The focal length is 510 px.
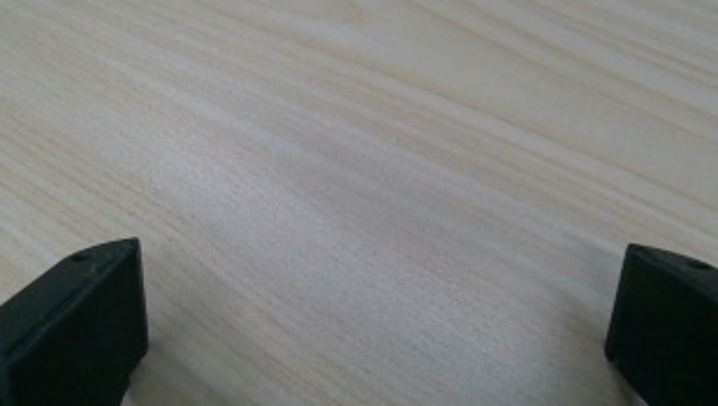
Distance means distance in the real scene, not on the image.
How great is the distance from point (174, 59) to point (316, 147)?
0.048 meters

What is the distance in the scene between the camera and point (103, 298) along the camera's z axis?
0.219 feet

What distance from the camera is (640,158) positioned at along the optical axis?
0.125 meters

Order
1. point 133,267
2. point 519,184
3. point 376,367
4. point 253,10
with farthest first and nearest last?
1. point 253,10
2. point 519,184
3. point 376,367
4. point 133,267

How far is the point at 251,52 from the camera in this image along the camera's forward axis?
13.6cm

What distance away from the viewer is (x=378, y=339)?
3.94 inches

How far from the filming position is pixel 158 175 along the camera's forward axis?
0.379 ft

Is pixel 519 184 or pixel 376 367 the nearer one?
pixel 376 367

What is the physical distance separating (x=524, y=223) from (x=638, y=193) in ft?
0.095

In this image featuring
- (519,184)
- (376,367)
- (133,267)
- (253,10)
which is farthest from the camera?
(253,10)

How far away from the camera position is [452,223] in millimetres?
114

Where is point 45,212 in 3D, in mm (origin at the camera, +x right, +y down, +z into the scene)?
(-71, 2, 109)

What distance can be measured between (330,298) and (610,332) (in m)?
0.056

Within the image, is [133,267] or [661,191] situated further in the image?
[661,191]

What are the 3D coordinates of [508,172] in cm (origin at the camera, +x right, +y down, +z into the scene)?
(3.5, -0.7, 12.2)

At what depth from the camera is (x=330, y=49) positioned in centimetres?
13.8

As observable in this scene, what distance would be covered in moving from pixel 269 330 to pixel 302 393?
0.014 m

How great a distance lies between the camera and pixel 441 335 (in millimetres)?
101

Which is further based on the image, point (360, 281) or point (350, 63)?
point (350, 63)

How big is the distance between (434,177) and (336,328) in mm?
42

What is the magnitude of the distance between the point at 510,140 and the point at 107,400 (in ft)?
0.336

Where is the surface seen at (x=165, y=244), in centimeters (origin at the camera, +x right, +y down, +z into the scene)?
(-4.2, 0.9, 10.7)

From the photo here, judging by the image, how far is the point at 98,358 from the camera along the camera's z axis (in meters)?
0.066
